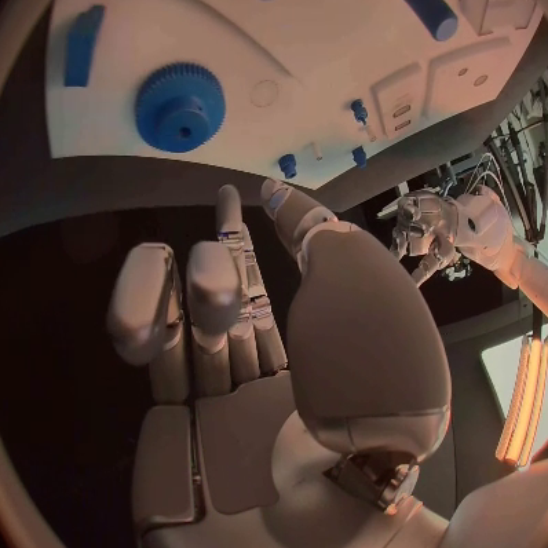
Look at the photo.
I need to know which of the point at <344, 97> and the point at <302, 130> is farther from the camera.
point at <302, 130>
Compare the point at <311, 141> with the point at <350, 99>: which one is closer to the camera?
point at <350, 99>
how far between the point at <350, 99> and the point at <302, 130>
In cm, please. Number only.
5.7
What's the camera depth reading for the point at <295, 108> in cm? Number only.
13.9
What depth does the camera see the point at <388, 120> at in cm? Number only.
16.9
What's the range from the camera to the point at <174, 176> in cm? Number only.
17.9
